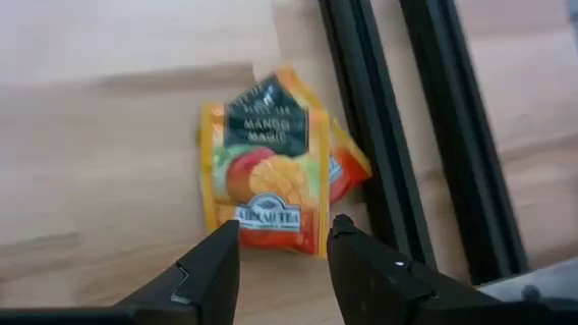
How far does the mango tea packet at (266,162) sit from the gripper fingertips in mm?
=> approximately 73 millimeters
